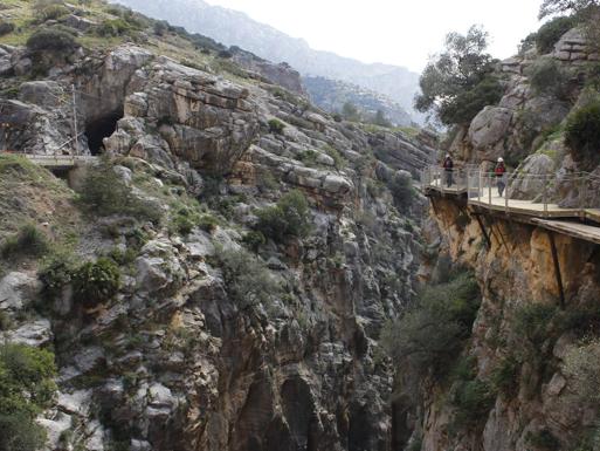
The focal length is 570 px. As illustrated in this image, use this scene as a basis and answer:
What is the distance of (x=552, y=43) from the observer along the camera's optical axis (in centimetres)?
2652

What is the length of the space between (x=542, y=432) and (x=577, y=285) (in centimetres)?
328

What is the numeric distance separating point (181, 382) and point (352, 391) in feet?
64.3

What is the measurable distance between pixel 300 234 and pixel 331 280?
4.73m

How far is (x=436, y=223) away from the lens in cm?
3360

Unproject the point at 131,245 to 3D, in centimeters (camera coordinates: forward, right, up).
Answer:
(2519, -737, -87)

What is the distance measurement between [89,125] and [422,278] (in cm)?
2736

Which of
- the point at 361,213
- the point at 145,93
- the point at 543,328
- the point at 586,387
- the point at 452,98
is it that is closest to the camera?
the point at 586,387

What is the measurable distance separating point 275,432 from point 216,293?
868 centimetres

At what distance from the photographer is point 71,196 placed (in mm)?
26664

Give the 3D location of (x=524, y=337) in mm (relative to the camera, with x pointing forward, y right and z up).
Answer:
(12993, 5239, -2620)

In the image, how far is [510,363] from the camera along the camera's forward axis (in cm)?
1386

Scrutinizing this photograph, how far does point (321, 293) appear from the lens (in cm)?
3941

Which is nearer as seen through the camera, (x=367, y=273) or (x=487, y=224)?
(x=487, y=224)

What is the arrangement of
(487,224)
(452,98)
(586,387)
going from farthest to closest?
(452,98)
(487,224)
(586,387)

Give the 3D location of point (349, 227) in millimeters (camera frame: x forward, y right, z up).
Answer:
(49511, 4316, -205)

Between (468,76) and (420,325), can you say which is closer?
(420,325)

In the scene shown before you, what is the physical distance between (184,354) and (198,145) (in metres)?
17.3

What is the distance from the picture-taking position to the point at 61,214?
999 inches

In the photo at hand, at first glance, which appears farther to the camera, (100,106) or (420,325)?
(100,106)

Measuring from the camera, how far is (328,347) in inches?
1454

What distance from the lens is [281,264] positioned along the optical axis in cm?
3543

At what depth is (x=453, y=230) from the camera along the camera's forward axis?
25860 millimetres
